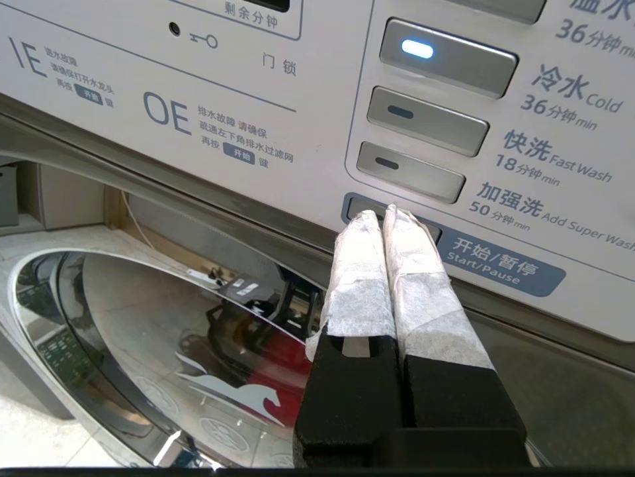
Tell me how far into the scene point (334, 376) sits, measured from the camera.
around 0.077 m
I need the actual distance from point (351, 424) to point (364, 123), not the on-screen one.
around 0.092 m
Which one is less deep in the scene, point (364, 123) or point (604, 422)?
point (364, 123)
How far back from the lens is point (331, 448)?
around 0.069 m
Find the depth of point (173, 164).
around 0.174 m
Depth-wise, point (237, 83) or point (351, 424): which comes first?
point (351, 424)
